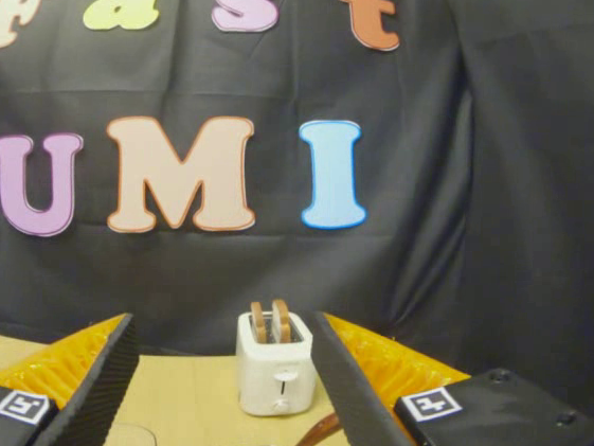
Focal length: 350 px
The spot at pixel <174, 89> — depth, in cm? 81.4 cm from the camera.
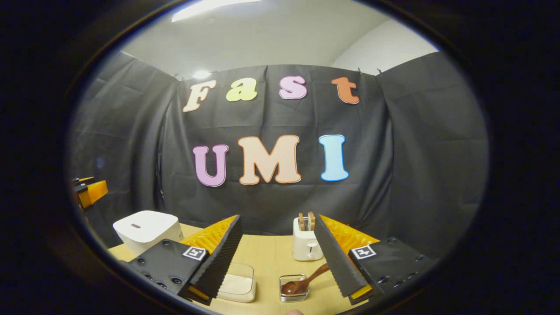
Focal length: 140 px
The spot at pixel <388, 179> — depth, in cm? 79.0 cm from the camera.
